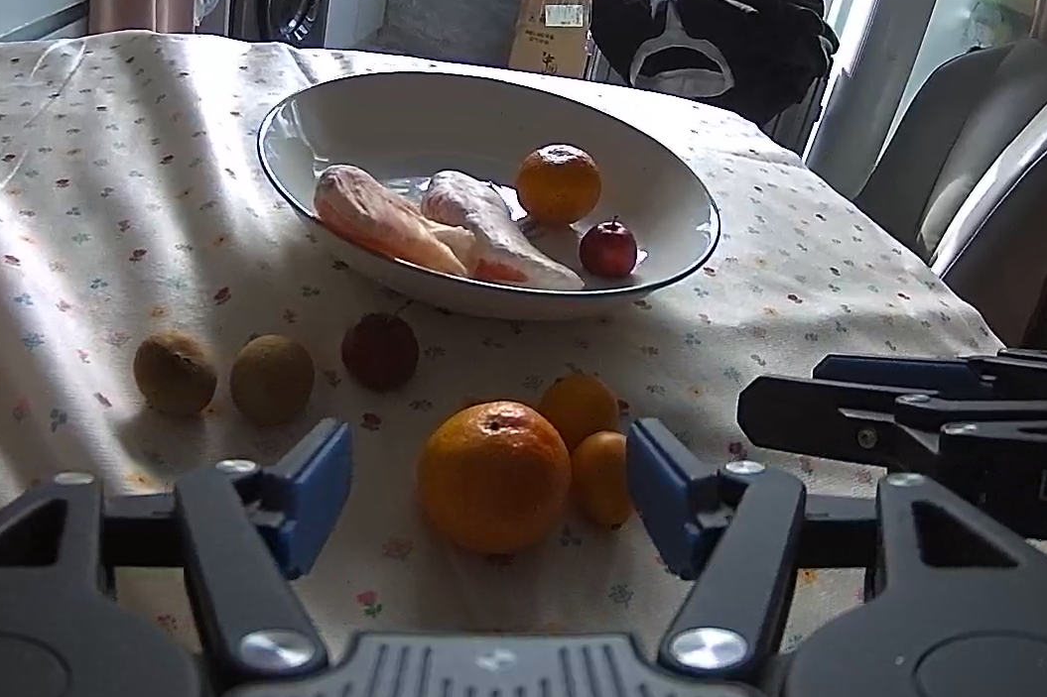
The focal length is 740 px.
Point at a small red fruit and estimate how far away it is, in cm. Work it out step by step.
Position in the image: (608, 247)
Edges: (580, 261), (636, 242)
Size in the image = sqrt((636 - 580)^2 + (261 - 242)^2) = 59 px
True size: about 2.6 cm
Distance from the camera = focal length * true size / size in the image = 740 * 2.6 / 59 = 32.6 cm
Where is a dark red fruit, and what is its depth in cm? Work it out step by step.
Position in the image: (380, 351)
Edges: (356, 323), (408, 383)
Size in the image = sqrt((408 - 356)^2 + (383 - 323)^2) = 79 px
True size: about 2.7 cm
Distance from the camera = focal length * true size / size in the image = 740 * 2.7 / 79 = 25.3 cm
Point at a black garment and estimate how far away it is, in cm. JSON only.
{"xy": [711, 19], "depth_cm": 118.9}
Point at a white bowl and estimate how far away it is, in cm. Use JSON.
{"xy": [601, 123], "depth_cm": 40.0}
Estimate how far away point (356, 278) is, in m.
0.295
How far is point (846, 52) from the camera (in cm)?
130.9
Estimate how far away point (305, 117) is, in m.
0.340
